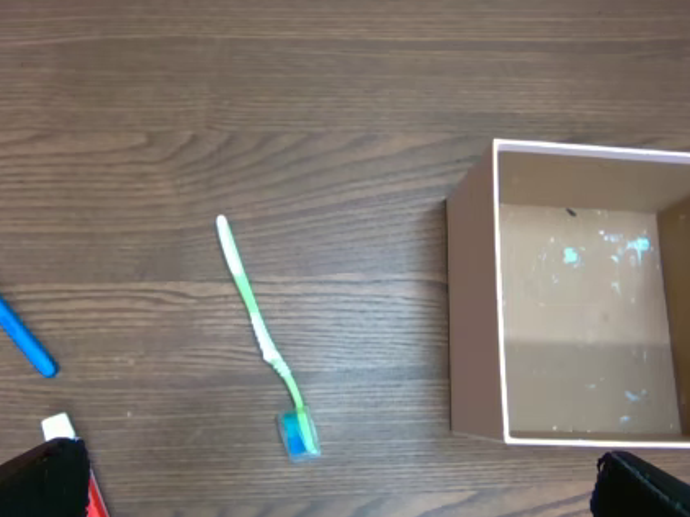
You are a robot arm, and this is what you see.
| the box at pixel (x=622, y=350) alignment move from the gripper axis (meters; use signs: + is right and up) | (0.22, -0.16) |
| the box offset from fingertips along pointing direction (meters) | 0.28 |
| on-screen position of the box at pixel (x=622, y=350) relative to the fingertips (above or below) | above |
